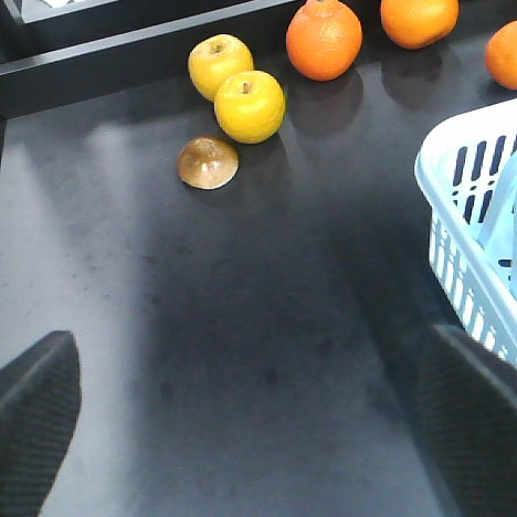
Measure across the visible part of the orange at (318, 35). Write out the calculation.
Physical size ≈ 8.9 cm
Edge pixels: (293, 18), (354, 60)
Apparent size = √((354 − 293)² + (60 − 18)²) = 74 px
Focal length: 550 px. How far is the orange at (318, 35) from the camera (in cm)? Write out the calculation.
Distance = focal length × physical size / apparent size = 550 × 8.9 / 74 = 66.1 cm
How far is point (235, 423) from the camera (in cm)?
45.5
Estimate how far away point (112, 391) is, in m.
0.488
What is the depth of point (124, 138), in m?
0.688
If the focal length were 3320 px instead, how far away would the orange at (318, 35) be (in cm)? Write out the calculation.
Distance = focal length × physical size / apparent size = 3320 × 8.9 / 74 = 399.3 cm
